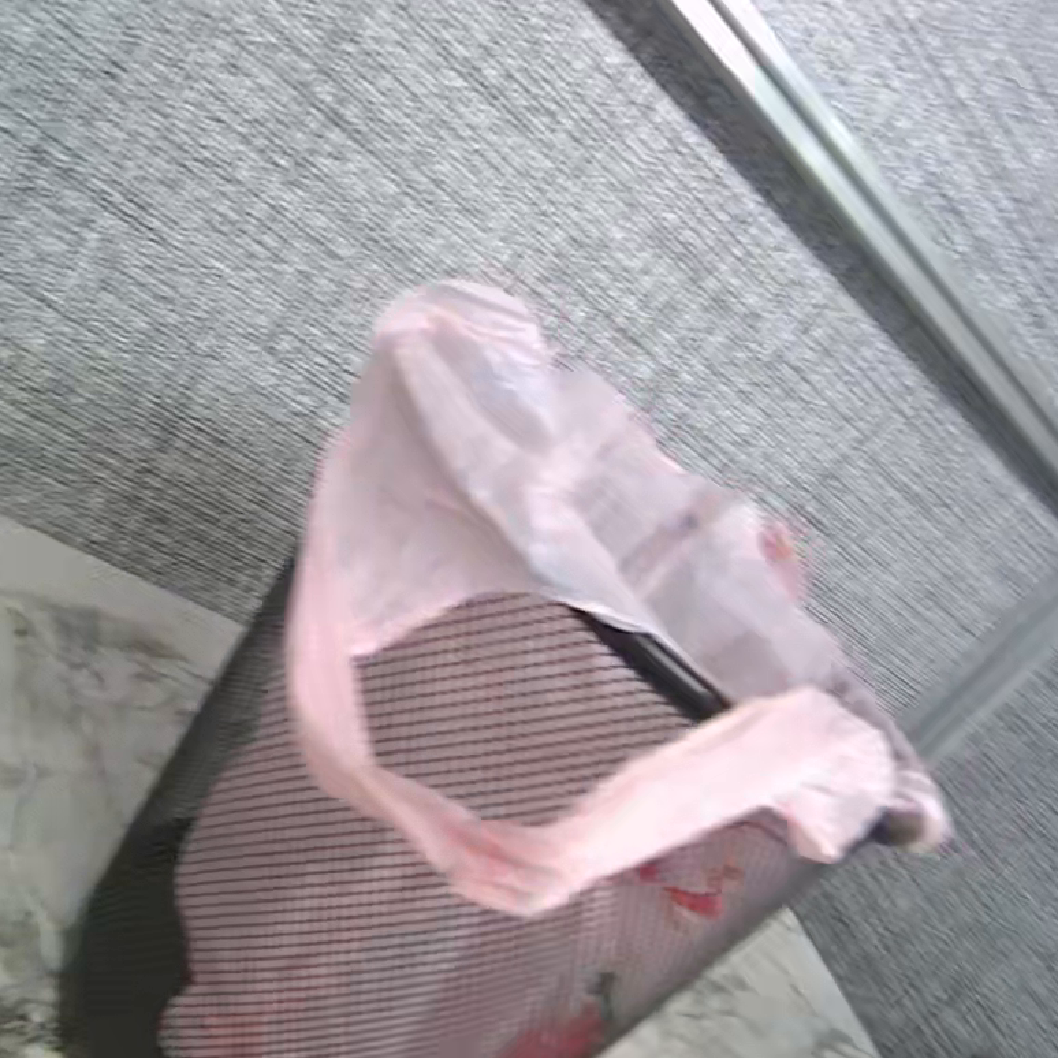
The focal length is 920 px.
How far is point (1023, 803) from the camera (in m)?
0.852
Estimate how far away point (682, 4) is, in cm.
51.2
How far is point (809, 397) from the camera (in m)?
0.720
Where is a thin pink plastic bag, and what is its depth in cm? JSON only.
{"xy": [424, 947], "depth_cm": 26.3}
